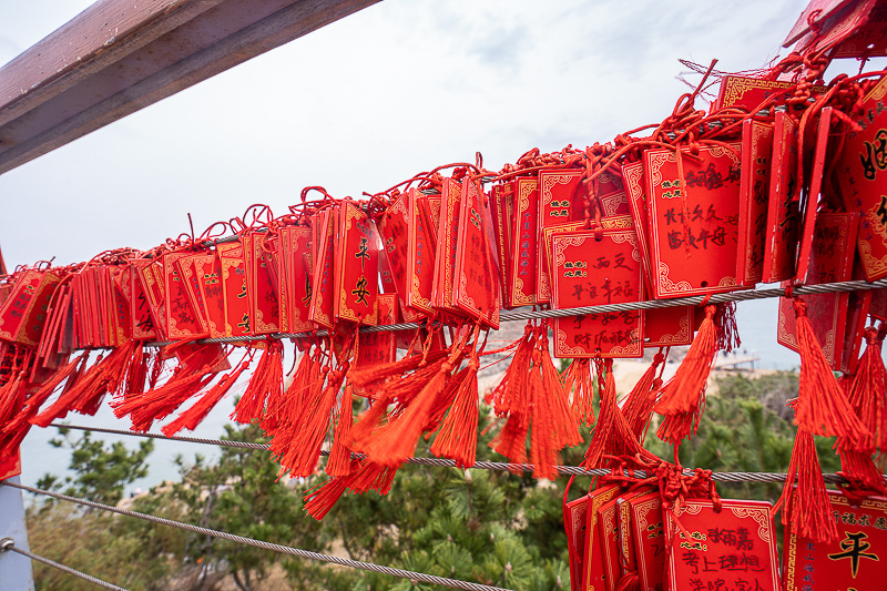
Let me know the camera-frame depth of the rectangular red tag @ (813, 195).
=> 34.2 centimeters.
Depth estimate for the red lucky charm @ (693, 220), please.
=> 38.8 centimeters.
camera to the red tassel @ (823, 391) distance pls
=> 33.2 centimeters.
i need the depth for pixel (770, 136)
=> 36.7 centimeters.
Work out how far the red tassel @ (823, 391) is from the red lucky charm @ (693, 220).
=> 14.2 centimeters.
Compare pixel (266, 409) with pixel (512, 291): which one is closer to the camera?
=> Pixel (512, 291).
